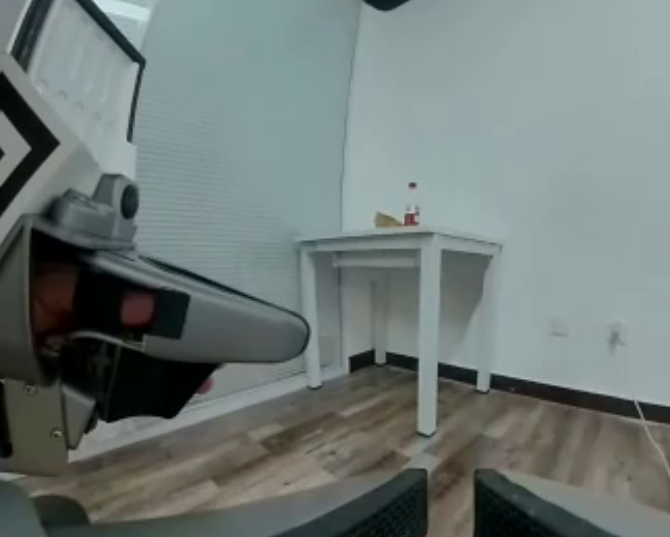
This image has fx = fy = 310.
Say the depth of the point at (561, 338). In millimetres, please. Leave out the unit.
1082
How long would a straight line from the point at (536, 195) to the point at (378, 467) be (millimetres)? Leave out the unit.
1272
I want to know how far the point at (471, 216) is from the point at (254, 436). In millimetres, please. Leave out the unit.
1360
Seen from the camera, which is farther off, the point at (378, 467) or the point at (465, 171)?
point at (465, 171)
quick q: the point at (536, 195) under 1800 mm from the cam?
yes
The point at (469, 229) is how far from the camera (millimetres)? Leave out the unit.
1452
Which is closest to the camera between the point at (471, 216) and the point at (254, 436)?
point at (254, 436)
